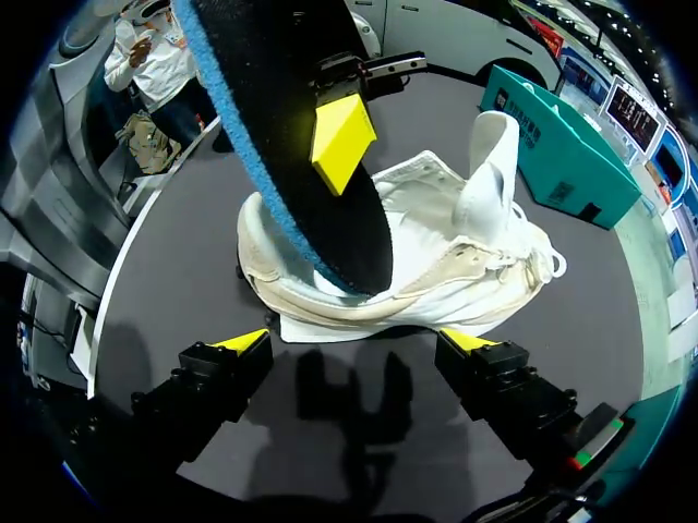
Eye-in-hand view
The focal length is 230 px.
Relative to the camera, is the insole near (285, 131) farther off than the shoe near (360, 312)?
No
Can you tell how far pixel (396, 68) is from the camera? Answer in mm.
110 mm
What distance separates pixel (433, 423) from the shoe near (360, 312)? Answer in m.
0.134 m
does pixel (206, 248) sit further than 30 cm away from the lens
No
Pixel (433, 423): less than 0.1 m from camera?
No
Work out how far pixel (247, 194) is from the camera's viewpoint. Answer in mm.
271 mm
